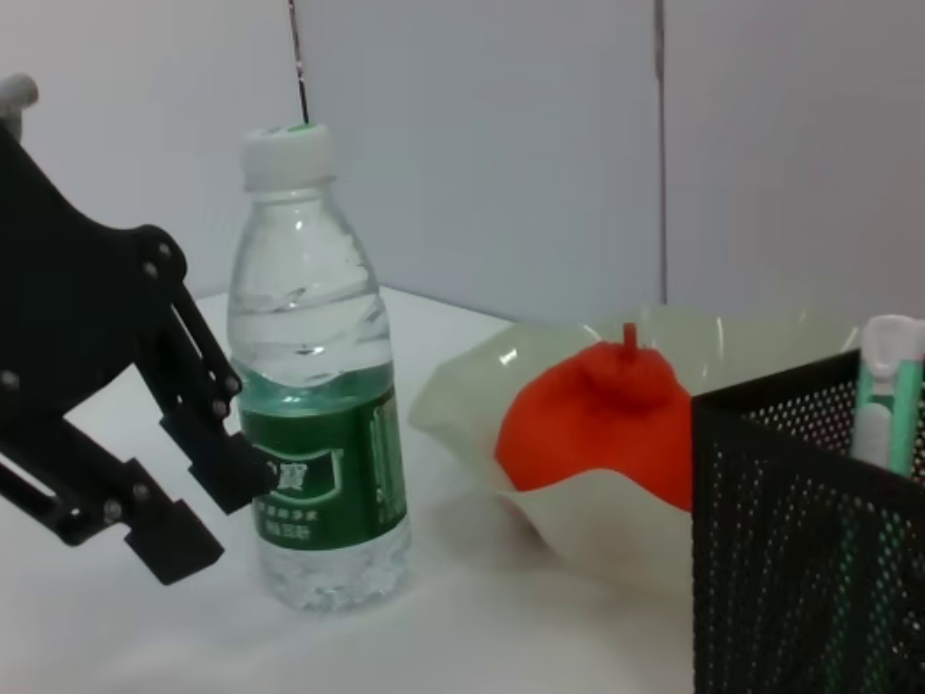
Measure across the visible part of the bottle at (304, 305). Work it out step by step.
Real size ≈ 18.0 cm
Opposite edges: (280, 128), (347, 609)
Size in the image = √((347 − 280)² + (609 − 128)²) = 486 px
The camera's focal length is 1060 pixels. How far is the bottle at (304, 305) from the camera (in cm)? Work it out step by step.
Distance from the camera = focal length × real size / size in the image = 1060 × 18.0 / 486 = 39.3 cm
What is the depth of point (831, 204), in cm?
51.2
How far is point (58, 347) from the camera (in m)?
0.271
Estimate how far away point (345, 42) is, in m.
0.841
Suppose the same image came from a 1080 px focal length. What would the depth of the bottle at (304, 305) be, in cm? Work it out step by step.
Distance from the camera = focal length × real size / size in the image = 1080 × 18.0 / 486 = 40.0 cm
